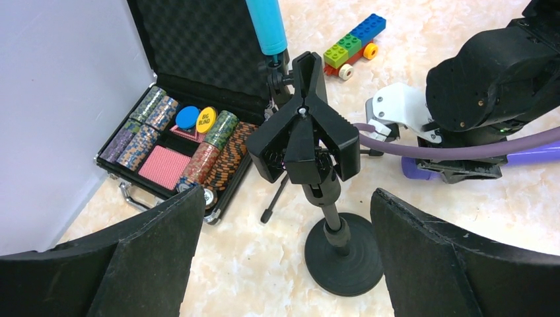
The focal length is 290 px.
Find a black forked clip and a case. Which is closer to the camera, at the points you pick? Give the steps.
Black forked clip: pixel (306, 122), depth: about 13.4 cm
Case: pixel (205, 55), depth: about 51.3 cm
Comparison: 13.4 < 51.3
Answer: black forked clip
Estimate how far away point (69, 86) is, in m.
0.490
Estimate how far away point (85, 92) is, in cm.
51.5
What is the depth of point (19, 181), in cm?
47.0
